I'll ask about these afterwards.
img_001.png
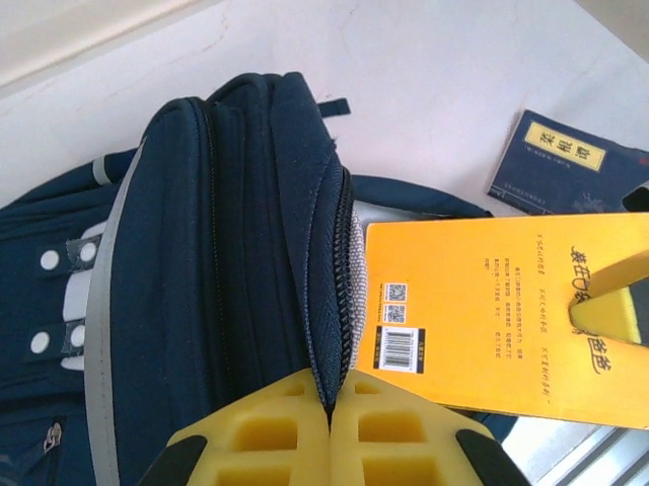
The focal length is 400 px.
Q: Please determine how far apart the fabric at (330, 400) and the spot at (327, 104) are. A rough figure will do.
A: 48 cm
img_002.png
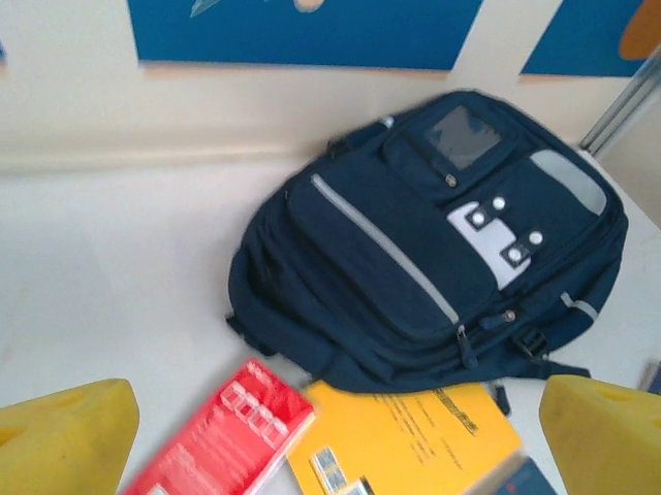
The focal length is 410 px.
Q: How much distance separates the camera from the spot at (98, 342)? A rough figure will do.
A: 38 cm
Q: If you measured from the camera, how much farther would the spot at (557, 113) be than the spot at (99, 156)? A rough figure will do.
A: 20 cm
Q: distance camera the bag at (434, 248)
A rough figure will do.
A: 45 cm
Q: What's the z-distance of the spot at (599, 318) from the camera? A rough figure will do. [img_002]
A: 52 cm
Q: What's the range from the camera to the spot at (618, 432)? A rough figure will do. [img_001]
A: 39 cm
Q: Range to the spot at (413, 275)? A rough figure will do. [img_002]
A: 41 cm
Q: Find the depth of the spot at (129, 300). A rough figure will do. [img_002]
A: 42 cm
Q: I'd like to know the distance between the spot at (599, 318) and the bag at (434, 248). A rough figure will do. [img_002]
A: 26 cm
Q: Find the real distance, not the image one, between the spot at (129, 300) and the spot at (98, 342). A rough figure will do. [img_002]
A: 5 cm
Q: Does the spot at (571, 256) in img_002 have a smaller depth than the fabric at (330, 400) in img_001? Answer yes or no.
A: no
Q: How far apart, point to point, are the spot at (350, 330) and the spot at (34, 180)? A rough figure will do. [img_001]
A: 53 cm
